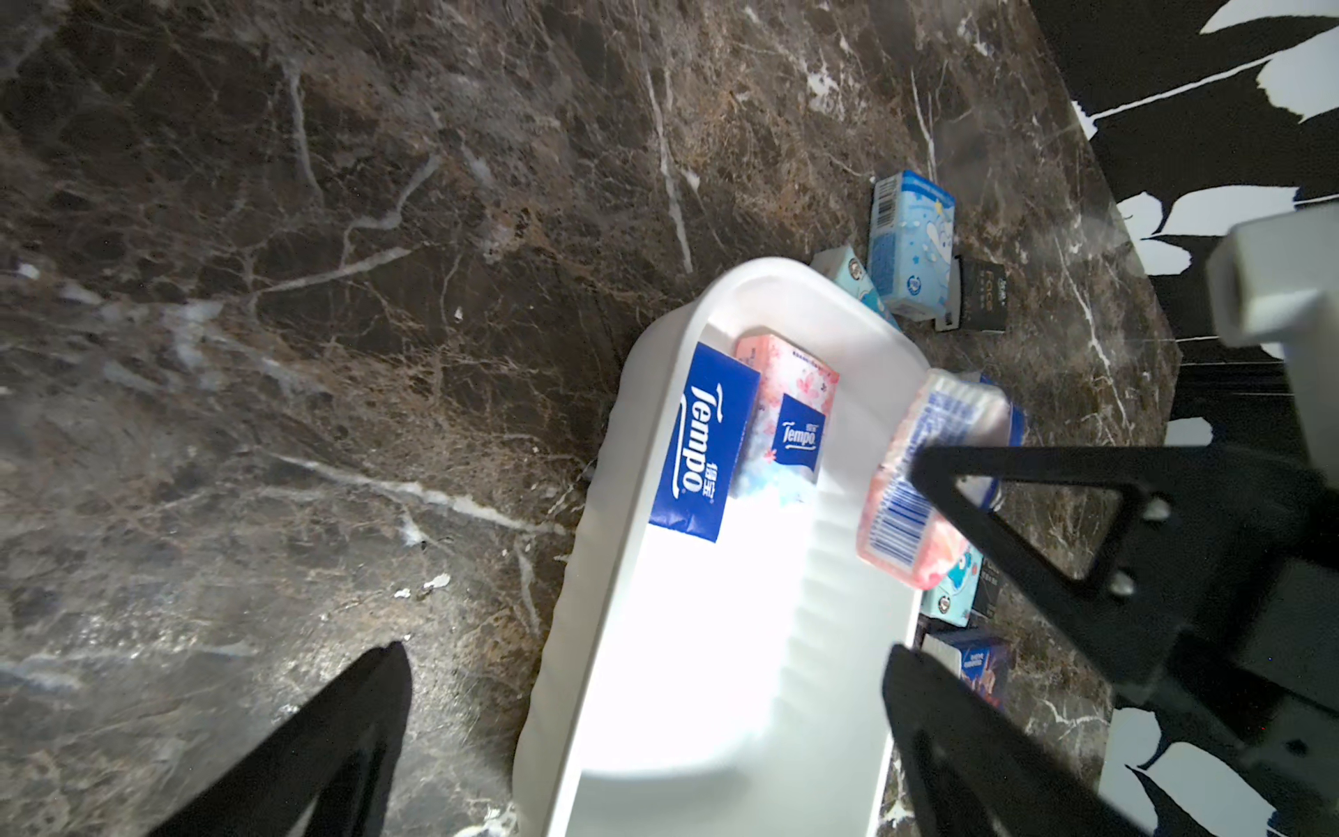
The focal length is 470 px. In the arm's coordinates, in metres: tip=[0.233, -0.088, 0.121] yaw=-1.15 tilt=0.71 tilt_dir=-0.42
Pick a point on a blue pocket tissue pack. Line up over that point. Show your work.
Blue pocket tissue pack: pixel (699, 448)
Spot straight below the gripper: (512, 538)
Offset right in the image ~ 0.064 m
Offset up in the image ~ 0.034 m
Image right, in the arm's axes = (cos(yaw), sin(yaw)) = (cos(-1.15), sin(-1.15)) = (0.408, -0.913)
Image up, in the arm's axes = (-sin(yaw), cos(yaw)) = (0.913, 0.408)
Move = offset right * image right + offset up * image up = 0.064 * (0.408, -0.913) + 0.034 * (0.913, 0.408) = (0.057, -0.045) m
Target = tip + move = (0.233, -0.088) + (0.057, -0.045) = (0.290, -0.133) m
Distance to move = sqrt(0.057**2 + (-0.045)**2) = 0.073 m
Already lined up (within 0.02 m)? 0.073 >= 0.02, so no
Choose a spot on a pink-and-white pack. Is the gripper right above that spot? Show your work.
Pink-and-white pack: pixel (897, 525)
Spot straight below the gripper: (512, 538)
Offset right in the image ~ 0.117 m
Offset up in the image ~ 0.008 m
Image right, in the arm's axes = (cos(yaw), sin(yaw)) = (cos(-1.15), sin(-1.15)) = (0.408, -0.913)
Image up, in the arm's axes = (-sin(yaw), cos(yaw)) = (0.913, 0.408)
Move = offset right * image right + offset up * image up = 0.117 * (0.408, -0.913) + 0.008 * (0.913, 0.408) = (0.055, -0.104) m
Target = tip + move = (0.233, -0.088) + (0.055, -0.104) = (0.288, -0.192) m
Distance to move = sqrt(0.055**2 + (-0.104)**2) = 0.118 m
Lined up (within 0.02 m)? 0.118 >= 0.02, so no
